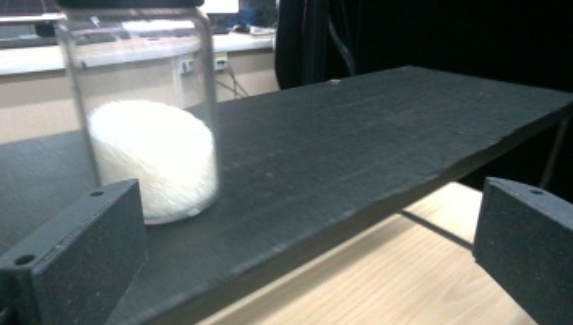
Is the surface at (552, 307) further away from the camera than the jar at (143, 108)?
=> No
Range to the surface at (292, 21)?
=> 1485 mm
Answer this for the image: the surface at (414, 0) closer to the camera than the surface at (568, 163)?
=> No
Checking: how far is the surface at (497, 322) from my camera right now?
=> 344 mm
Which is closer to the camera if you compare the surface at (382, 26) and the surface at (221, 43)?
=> The surface at (382, 26)
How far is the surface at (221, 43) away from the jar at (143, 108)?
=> 1678 mm
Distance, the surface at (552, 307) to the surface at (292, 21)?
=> 1535 mm
